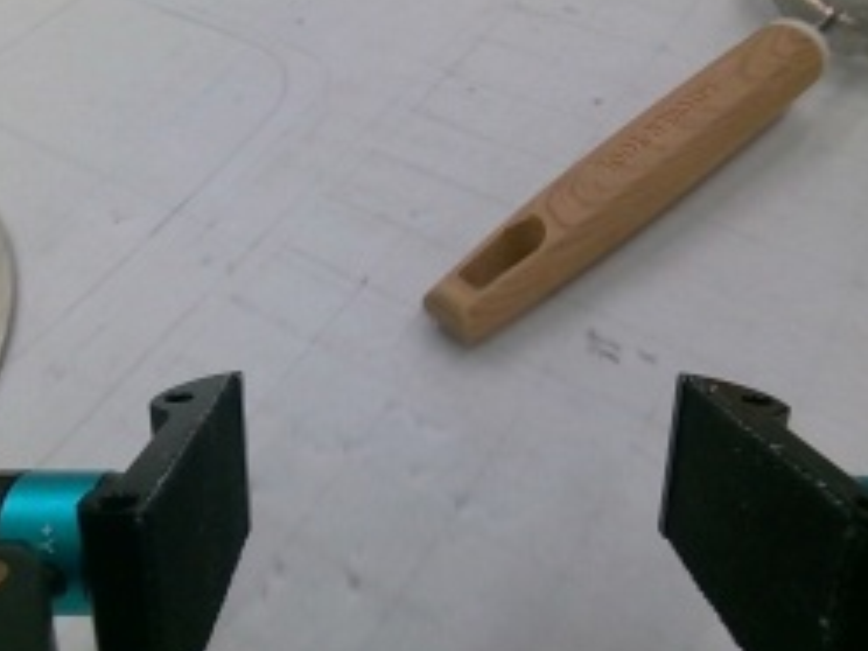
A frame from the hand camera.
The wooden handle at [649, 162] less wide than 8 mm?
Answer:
No.
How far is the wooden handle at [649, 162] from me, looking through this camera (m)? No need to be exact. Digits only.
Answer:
0.17
